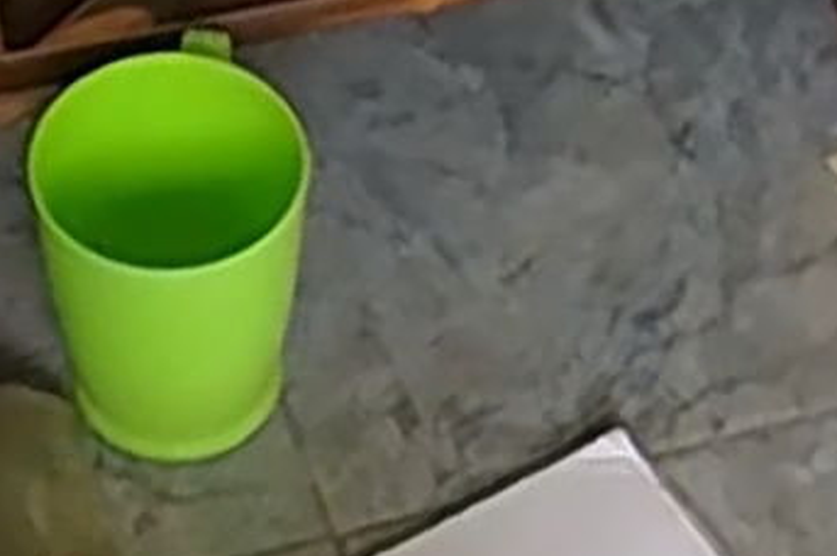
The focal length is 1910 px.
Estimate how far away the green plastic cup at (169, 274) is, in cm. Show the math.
Edge pixels: (193, 32), (193, 462)
Actual size ≈ 14.9 cm
Apparent size = 462 - 32 = 430 px
Distance from the camera = focal length * actual size / apparent size = 1910 * 14.9 / 430 = 66.2 cm
